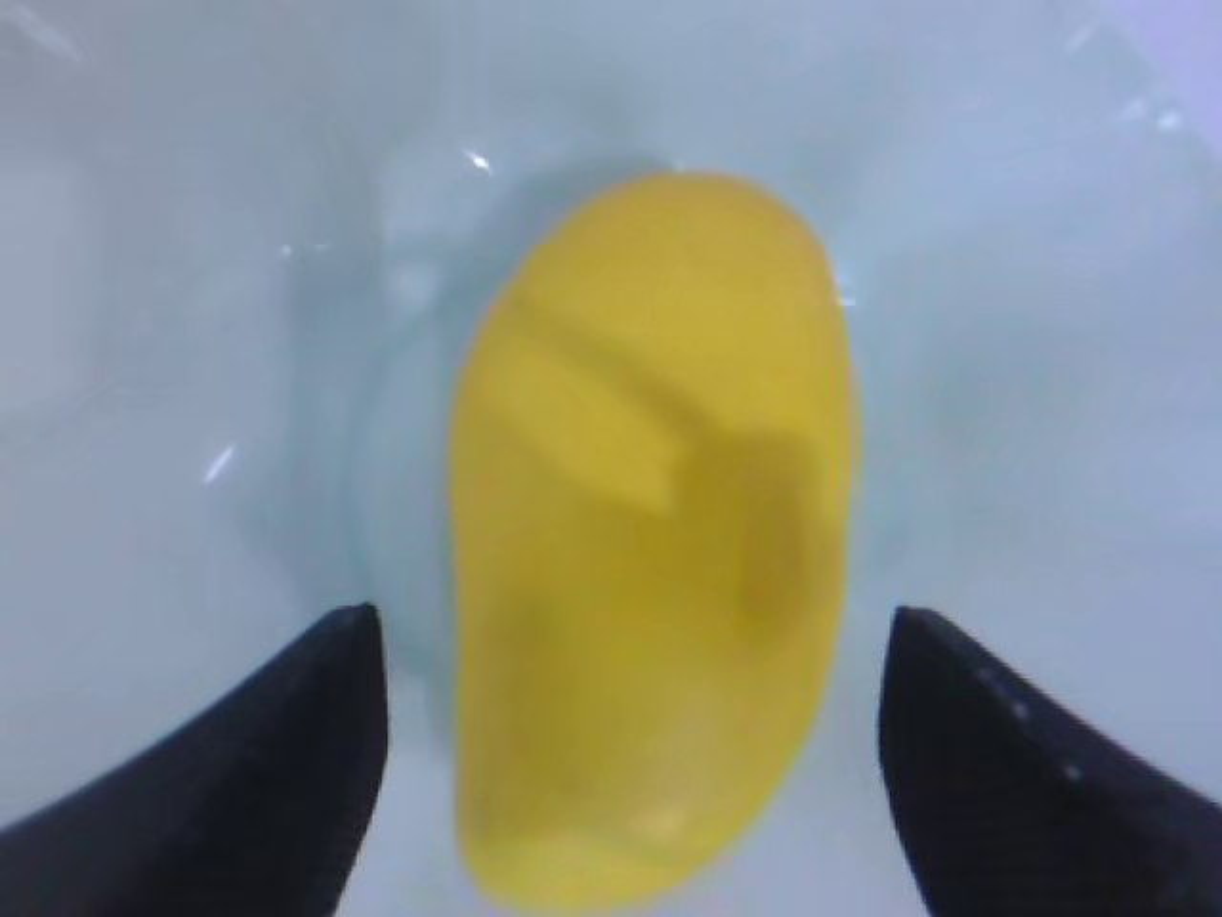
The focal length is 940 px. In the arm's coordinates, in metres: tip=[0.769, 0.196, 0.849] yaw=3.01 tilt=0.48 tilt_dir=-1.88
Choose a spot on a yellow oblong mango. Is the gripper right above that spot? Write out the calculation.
Yellow oblong mango: pixel (648, 537)
Where the gripper would land: (619, 657)
Gap right in the image ~ 0.004 m
Gap up in the image ~ 0.017 m
Image right, in the arm's axes = (cos(yaw), sin(yaw)) = (cos(3.01), sin(3.01)) = (-0.991, 0.131)
Image up, in the arm's axes = (-sin(yaw), cos(yaw)) = (-0.131, -0.991)
Move = gap right * image right + gap up * image up = 0.004 * (-0.991, 0.131) + 0.017 * (-0.131, -0.991) = (-0.006, -0.016) m
New position = tip + move = (0.769, 0.196) + (-0.006, -0.016) = (0.763, 0.180) m
Distance to move = sqrt((-0.006)**2 + (-0.016)**2) = 0.017 m
Lined up (within 0.02 m)? 0.017 < 0.02, so yes
